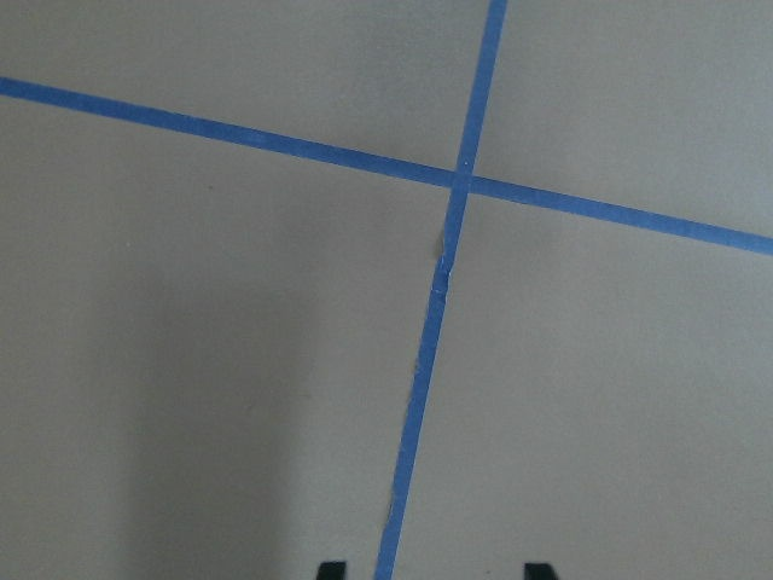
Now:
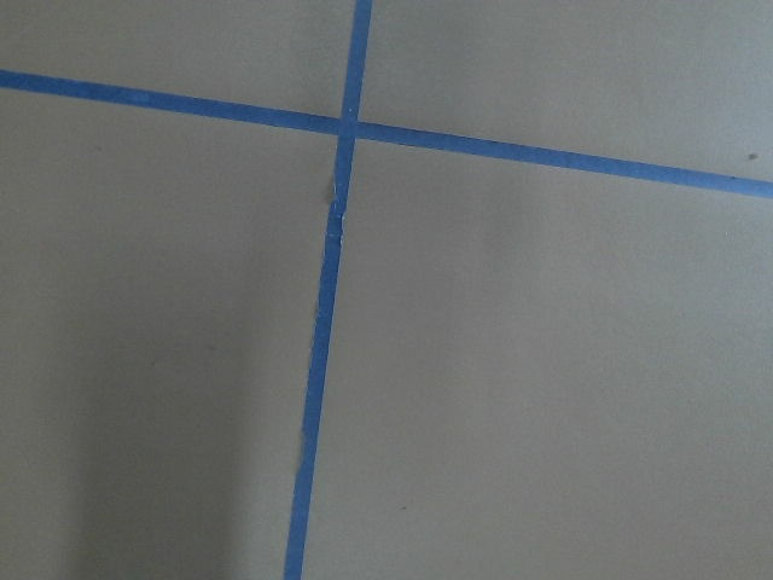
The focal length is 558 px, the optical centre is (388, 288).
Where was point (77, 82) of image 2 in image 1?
[195, 119]
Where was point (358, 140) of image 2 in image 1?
[470, 194]
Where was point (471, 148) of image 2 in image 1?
[586, 210]
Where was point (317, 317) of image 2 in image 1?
[416, 373]
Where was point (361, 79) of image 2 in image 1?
[479, 132]
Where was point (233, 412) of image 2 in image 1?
[326, 463]
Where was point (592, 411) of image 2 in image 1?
[687, 490]
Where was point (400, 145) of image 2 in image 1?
[513, 203]
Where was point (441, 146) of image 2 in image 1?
[555, 207]
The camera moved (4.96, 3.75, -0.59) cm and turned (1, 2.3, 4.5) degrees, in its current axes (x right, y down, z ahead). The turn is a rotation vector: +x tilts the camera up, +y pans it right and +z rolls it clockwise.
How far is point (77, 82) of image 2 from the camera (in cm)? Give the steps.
Match in image 1: (195, 119)
Lens distortion: small
With the camera's turn undone = (195, 119) rotated by (-1, -2.3, -4.5) degrees = (158, 144)
Disparity in x = 158 - 77 = 81 px
Pixels from centre = 158 - 388 = -230 px
Depth = (focal length · move right - pixels from centre · move ahead) / disparity = (558 · 4.96 - (-230) · (-0.59)) / 81 = (2767.68 - 135.7) / 81 = 2631.98 / 81 = 32.5 cm
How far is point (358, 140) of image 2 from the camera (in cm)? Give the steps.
Match in image 1: (470, 194)
Lens distortion: small
With the camera's turn undone = (470, 194) rotated by (-1, -2.3, -4.5) degrees = (440, 199)
Disparity in x = 440 - 358 = 82 px
Pixels from centre = 440 - 388 = 52 px
Depth = (focal length · move right - pixels from centre · move ahead) / disparity = (558 · 4.96 - 52 · (-0.59)) / 82 = (2767.68 - (-30.68)) / 82 = 2798.36 / 82 = 34.1 cm
